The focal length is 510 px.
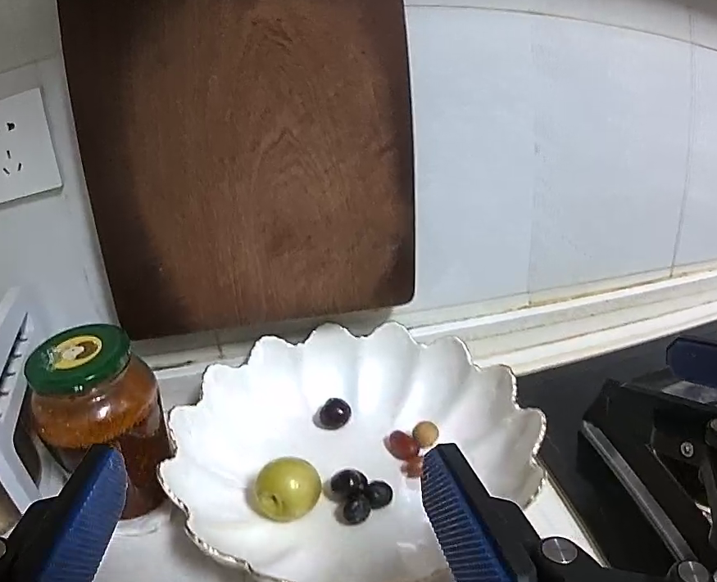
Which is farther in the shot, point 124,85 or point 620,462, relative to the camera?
point 620,462

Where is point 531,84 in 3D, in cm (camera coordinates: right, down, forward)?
(17.4, -19.9, 44.3)

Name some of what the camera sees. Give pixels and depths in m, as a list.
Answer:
- green round fruit (288, 488): 0.332 m
- dark wooden cutting board (238, 107): 0.361 m
- white scalloped bowl (513, 410): 0.385 m
- green-lidded jar (95, 398): 0.302 m
- dark grape (333, 414): 0.434 m

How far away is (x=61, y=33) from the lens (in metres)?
0.30

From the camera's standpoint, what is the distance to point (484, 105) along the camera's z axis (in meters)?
0.44

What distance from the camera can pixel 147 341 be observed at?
0.46 metres

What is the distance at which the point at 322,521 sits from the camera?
0.35m

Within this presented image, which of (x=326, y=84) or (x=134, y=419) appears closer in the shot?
(x=134, y=419)

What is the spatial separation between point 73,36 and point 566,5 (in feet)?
1.46

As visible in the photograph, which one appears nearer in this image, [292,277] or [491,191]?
[292,277]

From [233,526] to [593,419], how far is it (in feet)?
1.04

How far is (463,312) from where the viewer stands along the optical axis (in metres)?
0.54

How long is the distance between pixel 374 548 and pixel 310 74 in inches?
13.97

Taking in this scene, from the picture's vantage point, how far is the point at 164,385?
0.46 metres

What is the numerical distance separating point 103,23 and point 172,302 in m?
0.24

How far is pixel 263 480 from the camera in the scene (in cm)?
33.6

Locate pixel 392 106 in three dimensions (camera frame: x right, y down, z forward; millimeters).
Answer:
(31, -149, 389)

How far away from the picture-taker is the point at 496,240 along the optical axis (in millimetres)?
508
